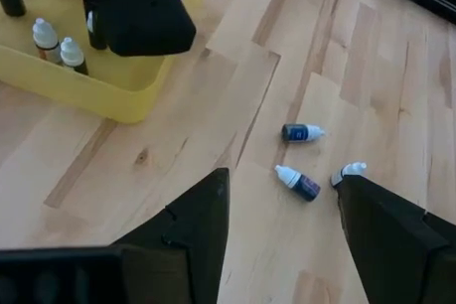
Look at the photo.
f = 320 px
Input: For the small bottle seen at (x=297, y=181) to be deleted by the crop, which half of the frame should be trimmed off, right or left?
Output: right
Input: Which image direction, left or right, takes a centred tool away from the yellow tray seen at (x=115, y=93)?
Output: right
